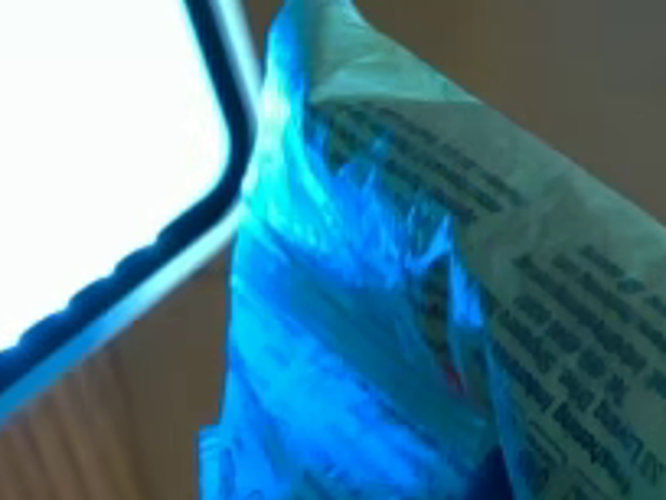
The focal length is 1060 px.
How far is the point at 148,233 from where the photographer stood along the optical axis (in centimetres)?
20.0

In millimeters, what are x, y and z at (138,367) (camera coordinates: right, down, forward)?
(-52, 32, 328)

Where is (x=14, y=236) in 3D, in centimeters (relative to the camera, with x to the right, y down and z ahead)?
(-4.8, -0.3, 18.3)

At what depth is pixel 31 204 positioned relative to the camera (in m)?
0.18

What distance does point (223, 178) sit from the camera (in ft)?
0.69

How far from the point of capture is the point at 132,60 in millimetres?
189

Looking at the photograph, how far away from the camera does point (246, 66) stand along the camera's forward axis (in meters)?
0.21

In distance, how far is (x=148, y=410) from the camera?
0.33 m

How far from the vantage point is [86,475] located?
1.022ft

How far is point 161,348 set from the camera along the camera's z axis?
13.06 inches

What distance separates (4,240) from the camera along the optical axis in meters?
0.18
